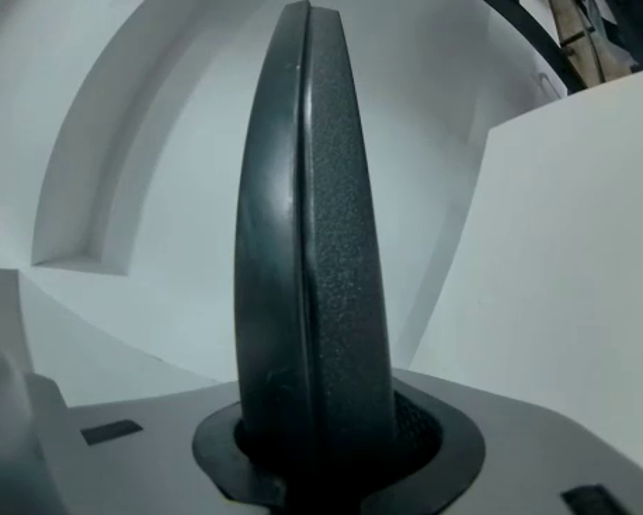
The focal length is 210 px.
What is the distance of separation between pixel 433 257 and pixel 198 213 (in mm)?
536

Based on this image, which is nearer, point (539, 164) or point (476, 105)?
point (539, 164)

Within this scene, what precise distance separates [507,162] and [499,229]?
0.106 m

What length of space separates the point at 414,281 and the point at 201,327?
0.501 metres

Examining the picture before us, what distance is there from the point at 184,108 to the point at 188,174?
0.510 ft

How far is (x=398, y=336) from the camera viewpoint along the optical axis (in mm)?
493

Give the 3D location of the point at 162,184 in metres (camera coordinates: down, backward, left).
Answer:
(-0.153, -0.393, 0.342)

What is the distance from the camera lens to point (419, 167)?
0.437m

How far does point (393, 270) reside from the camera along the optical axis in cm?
46.8

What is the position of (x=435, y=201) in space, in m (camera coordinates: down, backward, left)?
(-0.136, -0.450, -0.270)

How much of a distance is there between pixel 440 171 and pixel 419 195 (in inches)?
3.38

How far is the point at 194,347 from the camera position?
42.9 cm

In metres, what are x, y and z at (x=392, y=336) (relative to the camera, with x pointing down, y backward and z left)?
(0.198, -0.491, -0.174)

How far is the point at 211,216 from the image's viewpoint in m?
0.414

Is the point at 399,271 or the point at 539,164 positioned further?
the point at 399,271

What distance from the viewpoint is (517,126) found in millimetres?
202

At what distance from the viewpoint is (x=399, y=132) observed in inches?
16.60

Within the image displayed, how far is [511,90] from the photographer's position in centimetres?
41.4

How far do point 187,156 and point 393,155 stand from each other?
446mm

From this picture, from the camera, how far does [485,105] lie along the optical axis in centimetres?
41.0
